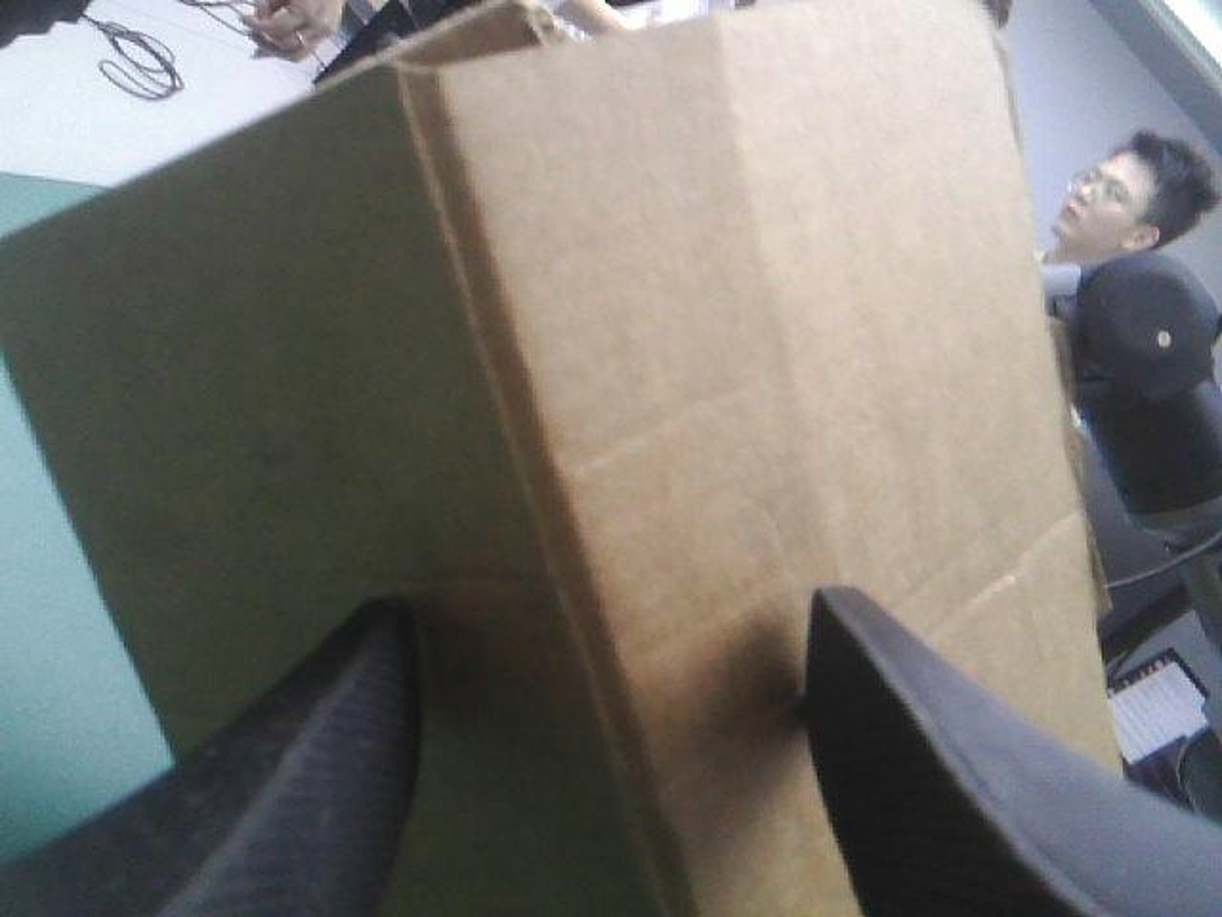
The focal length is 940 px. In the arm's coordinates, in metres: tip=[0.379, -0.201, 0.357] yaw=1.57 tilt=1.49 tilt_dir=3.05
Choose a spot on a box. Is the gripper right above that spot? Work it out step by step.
Box: at (617, 342)
Going straight down, the gripper lands at: (616, 658)
Error right in the image ≈ -0.030 m
Error up in the image ≈ 0.006 m
Image right, in the arm's axes = (cos(yaw), sin(yaw)) = (cos(1.57), sin(1.57)) = (0.001, 1.000)
Image up, in the arm's axes = (-sin(yaw), cos(yaw)) = (-1.000, 0.001)
Move = error right × image right + error up × image up = -0.030 × (0.001, 1.000) + 0.006 × (-1.000, 0.001) = (-0.006, -0.030) m
Goal = tip + move = (0.379, -0.201) + (-0.006, -0.030) = (0.373, -0.231) m
Length of the move = √((-0.006)² + (-0.030)²) = 0.031 m
Lined up (within 0.02 m)? 0.031 ≥ 0.02, so no
